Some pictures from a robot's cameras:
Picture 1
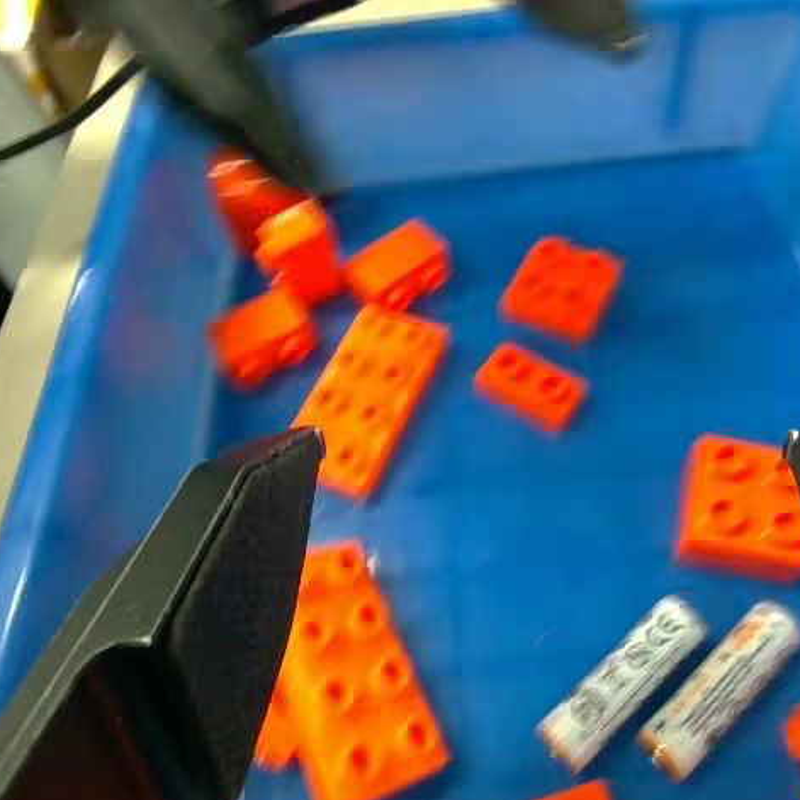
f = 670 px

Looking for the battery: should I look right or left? right
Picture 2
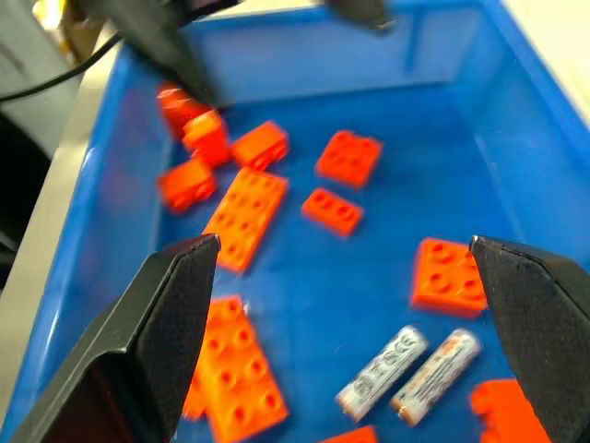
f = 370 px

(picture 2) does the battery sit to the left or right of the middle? right
